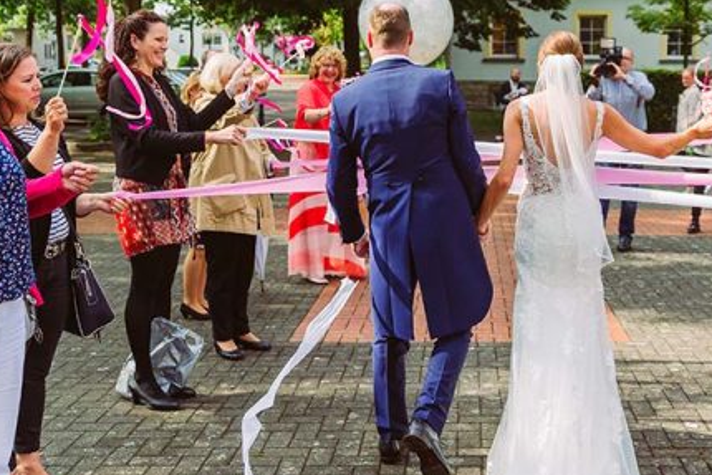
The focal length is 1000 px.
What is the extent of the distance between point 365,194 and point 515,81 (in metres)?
23.7

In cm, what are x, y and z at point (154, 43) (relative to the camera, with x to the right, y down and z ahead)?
(-103, -101, 527)

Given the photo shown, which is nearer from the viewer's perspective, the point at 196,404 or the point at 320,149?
the point at 196,404

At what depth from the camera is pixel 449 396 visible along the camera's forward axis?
4.61m

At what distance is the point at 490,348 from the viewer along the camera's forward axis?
276 inches

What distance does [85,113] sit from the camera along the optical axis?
27.6m

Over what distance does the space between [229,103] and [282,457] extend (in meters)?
1.86

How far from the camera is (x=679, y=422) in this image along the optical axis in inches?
212

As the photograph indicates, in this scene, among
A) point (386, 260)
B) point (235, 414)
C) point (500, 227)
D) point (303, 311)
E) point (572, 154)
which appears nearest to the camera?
point (572, 154)

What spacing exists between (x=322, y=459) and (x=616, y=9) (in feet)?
129

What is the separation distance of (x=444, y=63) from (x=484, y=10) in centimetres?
1208

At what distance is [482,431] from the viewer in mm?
5381

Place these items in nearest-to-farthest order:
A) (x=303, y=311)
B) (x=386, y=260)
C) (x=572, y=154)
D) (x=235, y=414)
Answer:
(x=572, y=154) < (x=386, y=260) < (x=235, y=414) < (x=303, y=311)

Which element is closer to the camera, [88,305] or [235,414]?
[88,305]

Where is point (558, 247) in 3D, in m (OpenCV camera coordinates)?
(0.81, 0.04, 3.95)

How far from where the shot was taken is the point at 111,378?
21.6ft

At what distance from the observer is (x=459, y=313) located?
180 inches

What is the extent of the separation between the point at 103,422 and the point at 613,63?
22.6 feet

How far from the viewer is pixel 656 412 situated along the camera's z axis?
5.55 meters

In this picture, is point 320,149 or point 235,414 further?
point 320,149

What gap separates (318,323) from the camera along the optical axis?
4.45 m

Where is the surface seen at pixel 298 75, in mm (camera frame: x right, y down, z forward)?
(-4360, -12607, 77884)

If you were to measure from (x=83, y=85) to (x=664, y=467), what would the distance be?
2660 cm
